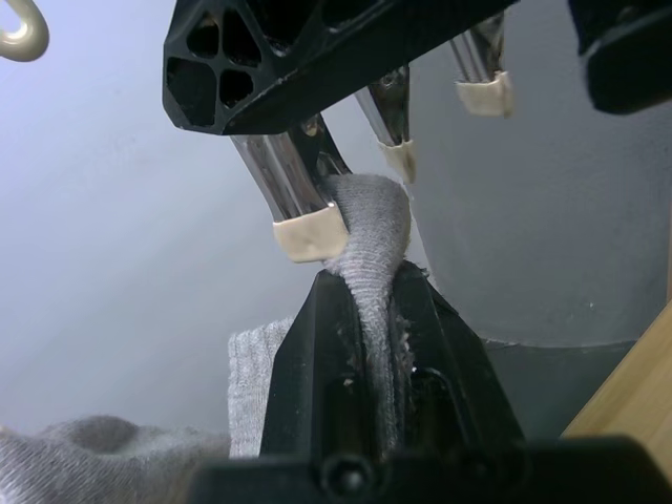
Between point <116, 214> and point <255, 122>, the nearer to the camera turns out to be point <255, 122>.
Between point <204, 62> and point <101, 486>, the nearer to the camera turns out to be point <204, 62>.
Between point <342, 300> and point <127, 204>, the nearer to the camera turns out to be point <342, 300>.
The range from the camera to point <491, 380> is 6.3 centimetres.
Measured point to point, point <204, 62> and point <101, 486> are 11.0 centimetres apart.
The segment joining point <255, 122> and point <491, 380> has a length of 5.9 centimetres.
